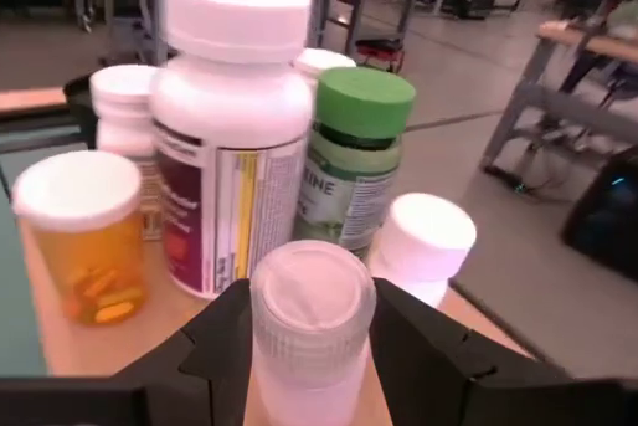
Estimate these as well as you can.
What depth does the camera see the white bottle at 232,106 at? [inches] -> 5.3in.
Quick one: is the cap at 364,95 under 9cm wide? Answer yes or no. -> Yes.
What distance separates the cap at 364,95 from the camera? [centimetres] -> 16.4cm.
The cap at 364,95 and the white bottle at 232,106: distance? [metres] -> 0.061m.
